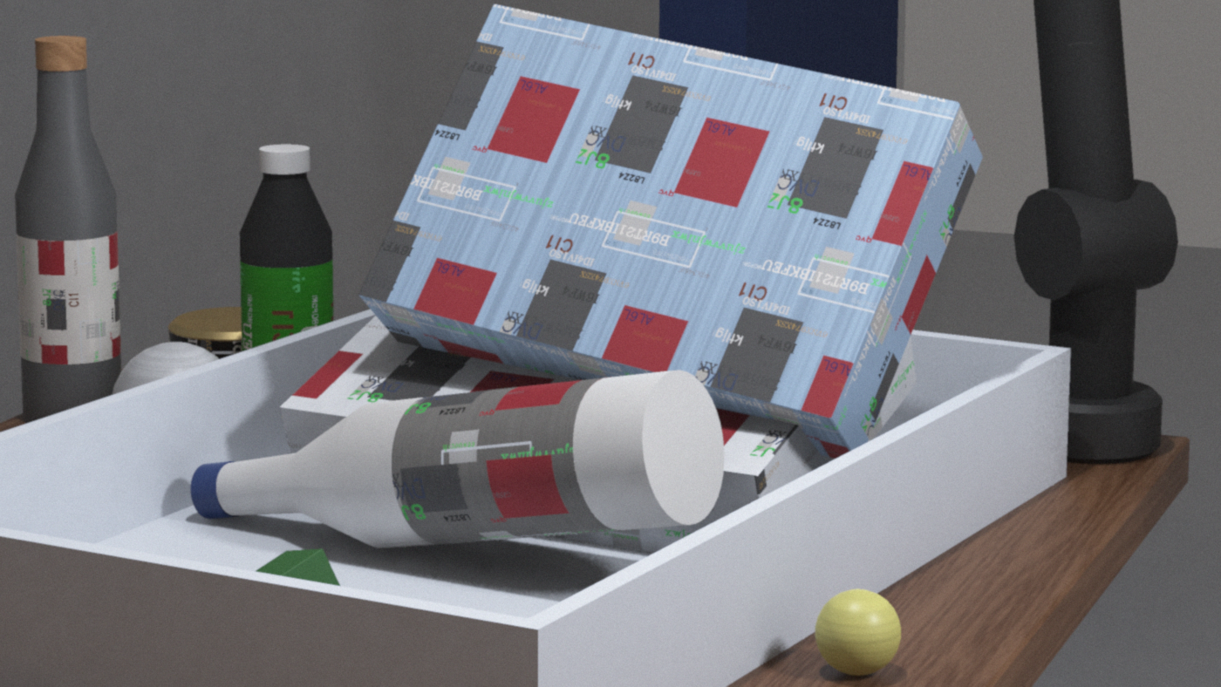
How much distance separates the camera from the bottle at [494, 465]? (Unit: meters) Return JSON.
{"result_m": 1.63}
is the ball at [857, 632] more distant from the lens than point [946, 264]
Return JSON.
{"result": false}
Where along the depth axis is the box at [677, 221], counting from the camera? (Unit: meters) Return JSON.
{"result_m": 1.75}
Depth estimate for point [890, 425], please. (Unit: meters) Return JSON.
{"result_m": 1.92}
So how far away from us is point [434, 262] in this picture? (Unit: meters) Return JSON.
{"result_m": 1.78}
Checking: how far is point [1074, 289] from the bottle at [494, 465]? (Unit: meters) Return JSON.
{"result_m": 0.42}
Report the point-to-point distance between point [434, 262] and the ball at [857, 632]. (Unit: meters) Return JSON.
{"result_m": 0.38}
